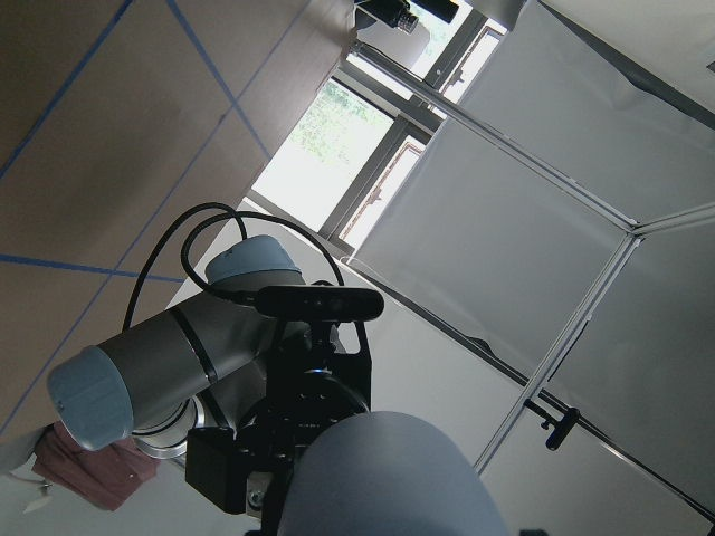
the camera and the point at column 477, row 220 more than 4 feet apart? yes
Next, the distance between the point at column 184, row 202 and the point at column 608, row 169. 7.4 feet
Estimate how far from the lens the point at column 184, row 202 is. 3.5 feet
Which one's further back, the point at column 129, row 367 or the point at column 396, row 201? the point at column 396, row 201
Need depth of the point at column 540, row 293 from the camera. 8.2 feet
Give the depth of the point at column 648, row 86 relative to the camera. 8.6 feet
